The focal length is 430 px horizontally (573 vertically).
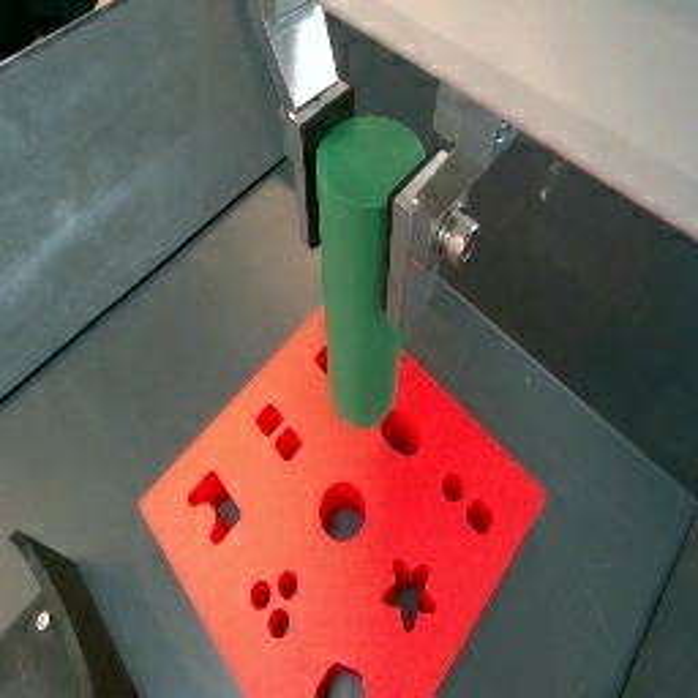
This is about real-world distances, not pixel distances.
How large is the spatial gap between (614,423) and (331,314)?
358 mm

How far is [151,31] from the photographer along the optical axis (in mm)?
467

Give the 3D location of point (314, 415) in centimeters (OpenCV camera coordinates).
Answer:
(-2.2, 4.3, 36.1)

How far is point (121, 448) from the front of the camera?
41.1 cm

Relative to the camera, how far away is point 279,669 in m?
0.284

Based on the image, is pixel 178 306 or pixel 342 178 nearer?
pixel 342 178

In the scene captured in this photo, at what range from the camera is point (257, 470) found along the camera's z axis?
0.343m

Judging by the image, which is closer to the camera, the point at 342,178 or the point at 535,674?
the point at 342,178

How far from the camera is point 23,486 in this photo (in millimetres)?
399

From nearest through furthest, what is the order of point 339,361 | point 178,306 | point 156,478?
point 339,361 → point 156,478 → point 178,306

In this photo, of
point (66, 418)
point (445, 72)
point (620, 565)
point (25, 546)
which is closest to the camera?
point (445, 72)

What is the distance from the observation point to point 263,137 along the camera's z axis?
556 millimetres

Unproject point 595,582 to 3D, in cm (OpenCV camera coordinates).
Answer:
(20.8, 14.3, 34.4)

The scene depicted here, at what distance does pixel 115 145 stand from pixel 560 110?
0.517m

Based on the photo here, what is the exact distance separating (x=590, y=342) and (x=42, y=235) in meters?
0.547

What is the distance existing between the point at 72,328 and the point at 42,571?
22.3 centimetres

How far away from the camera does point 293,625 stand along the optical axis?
11.60 inches

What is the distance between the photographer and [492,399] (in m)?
0.416

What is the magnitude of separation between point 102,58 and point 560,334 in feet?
1.658

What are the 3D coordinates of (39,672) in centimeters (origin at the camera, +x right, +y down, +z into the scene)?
(-23.7, 19.1, 33.1)

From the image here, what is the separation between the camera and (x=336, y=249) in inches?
5.07

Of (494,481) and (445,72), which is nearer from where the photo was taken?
(445,72)

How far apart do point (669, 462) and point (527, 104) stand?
16.10 inches
